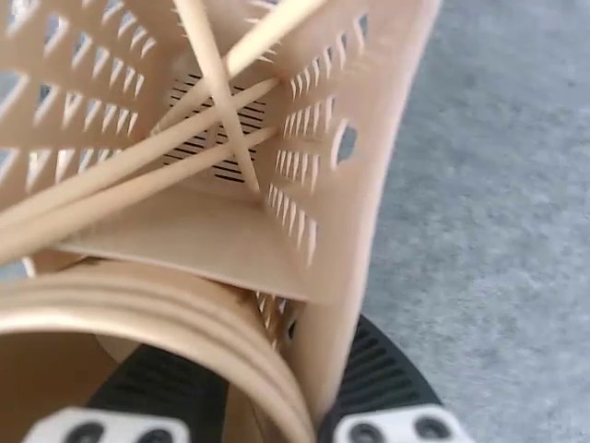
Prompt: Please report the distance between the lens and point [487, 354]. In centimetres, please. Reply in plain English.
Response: The distance from the camera to point [487, 354] is 26.1 cm.

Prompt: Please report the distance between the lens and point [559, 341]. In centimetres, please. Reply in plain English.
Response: The distance from the camera to point [559, 341] is 26.6 cm.

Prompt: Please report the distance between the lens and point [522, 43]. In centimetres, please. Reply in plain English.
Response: The distance from the camera to point [522, 43] is 23.2 cm.

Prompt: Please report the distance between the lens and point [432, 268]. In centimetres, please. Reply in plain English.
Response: The distance from the camera to point [432, 268] is 24.6 cm.

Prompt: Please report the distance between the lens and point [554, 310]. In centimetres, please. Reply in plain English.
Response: The distance from the camera to point [554, 310] is 26.1 cm.

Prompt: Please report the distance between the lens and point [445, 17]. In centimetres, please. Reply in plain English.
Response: The distance from the camera to point [445, 17] is 22.5 cm.

